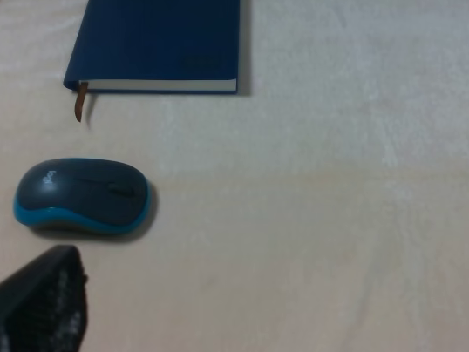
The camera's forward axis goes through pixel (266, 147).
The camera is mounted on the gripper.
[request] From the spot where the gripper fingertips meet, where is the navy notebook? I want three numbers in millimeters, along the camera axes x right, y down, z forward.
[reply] (-110, -145, 398)
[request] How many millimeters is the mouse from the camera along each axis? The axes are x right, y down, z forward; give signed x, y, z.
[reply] (-120, 36, 379)
